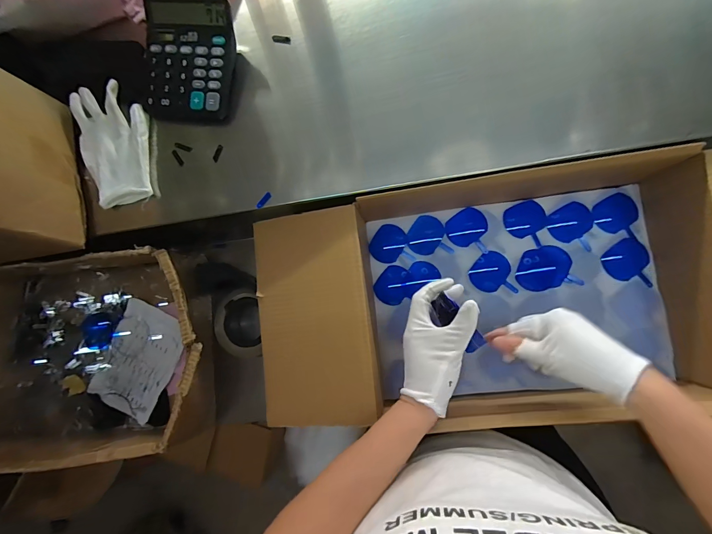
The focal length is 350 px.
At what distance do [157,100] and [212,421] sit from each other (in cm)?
47.4

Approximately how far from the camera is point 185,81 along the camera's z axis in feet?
1.468

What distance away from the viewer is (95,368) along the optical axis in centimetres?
58.1

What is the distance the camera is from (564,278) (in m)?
0.484

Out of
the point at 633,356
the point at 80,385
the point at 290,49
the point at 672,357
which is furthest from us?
the point at 290,49

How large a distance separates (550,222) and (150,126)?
0.579 meters

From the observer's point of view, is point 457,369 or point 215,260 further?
point 215,260

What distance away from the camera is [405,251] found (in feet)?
1.729

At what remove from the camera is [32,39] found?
48.8 cm

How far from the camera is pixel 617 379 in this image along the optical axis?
0.306 meters

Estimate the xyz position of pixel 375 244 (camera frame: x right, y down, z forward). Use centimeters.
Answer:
(3.1, -3.6, 53.9)

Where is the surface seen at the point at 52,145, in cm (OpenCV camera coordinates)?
(-39.0, -15.5, 44.3)

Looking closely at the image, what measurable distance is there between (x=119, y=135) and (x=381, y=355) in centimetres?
47.2

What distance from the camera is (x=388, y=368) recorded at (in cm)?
51.4

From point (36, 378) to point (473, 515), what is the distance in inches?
28.58

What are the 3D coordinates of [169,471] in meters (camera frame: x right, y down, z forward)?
(-0.620, 0.679, 1.145)

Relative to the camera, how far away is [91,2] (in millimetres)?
458

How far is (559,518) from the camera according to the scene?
8.22 inches

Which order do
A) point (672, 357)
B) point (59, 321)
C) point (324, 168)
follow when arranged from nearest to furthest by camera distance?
1. point (672, 357)
2. point (59, 321)
3. point (324, 168)

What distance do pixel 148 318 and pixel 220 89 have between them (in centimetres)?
38.3

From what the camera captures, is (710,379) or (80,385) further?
(80,385)

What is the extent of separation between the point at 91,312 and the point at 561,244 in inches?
30.19

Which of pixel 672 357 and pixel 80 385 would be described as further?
pixel 80 385
